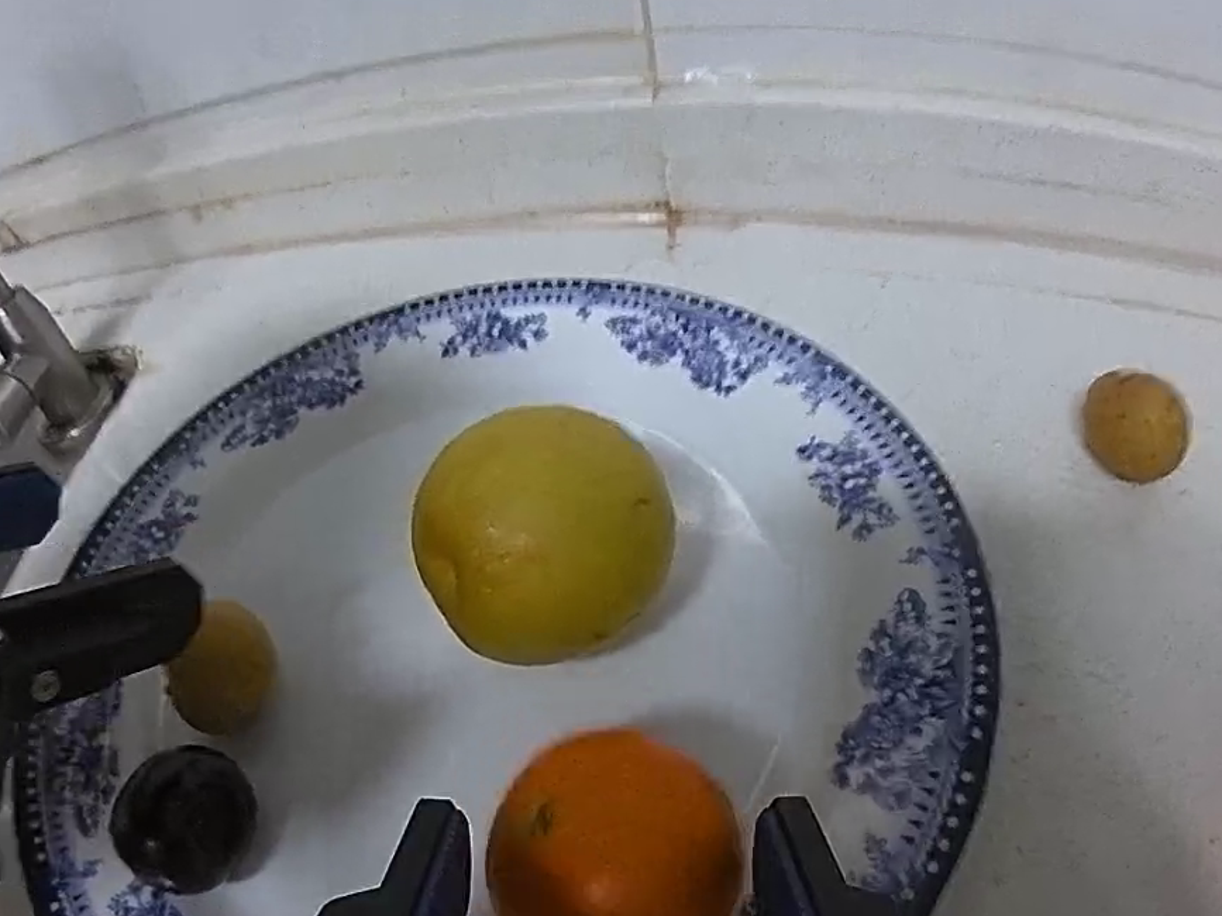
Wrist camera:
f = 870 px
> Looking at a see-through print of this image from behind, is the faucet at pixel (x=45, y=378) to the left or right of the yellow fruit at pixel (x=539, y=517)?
right
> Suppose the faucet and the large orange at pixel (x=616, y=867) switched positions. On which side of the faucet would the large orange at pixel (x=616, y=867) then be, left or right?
left
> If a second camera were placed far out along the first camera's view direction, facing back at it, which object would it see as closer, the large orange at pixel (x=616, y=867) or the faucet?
the faucet
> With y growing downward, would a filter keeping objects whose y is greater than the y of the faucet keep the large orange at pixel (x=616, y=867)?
yes
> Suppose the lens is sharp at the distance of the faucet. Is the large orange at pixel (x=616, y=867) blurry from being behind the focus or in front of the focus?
in front of the focus
